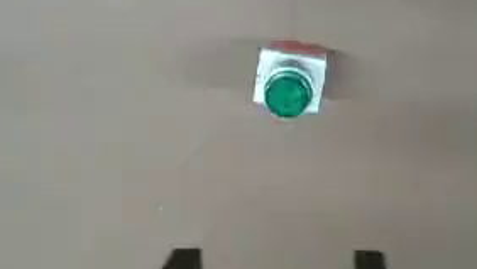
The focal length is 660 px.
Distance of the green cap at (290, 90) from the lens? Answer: 0.333 meters
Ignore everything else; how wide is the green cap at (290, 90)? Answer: 0.024 meters
